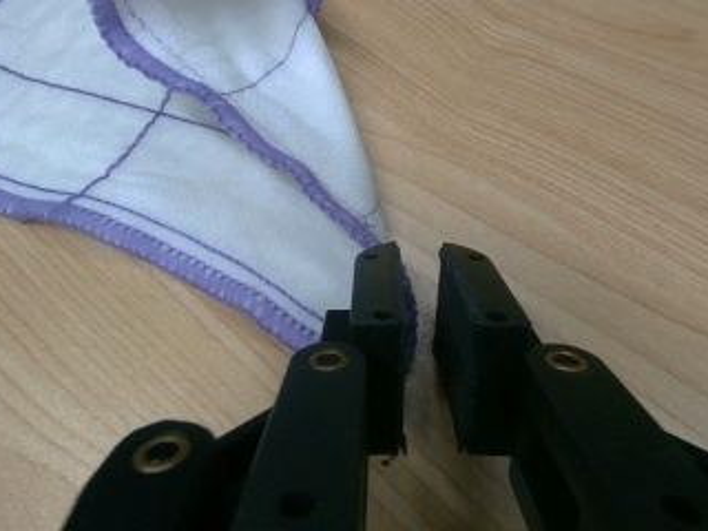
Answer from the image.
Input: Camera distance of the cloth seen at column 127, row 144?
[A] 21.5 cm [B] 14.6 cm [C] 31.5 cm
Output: [B]
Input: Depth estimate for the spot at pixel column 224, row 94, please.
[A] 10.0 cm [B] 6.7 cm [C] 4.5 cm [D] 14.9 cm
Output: [D]
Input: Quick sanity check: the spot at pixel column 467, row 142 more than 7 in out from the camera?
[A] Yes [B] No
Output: [B]
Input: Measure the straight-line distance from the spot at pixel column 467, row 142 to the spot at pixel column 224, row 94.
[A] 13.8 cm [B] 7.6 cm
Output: [B]
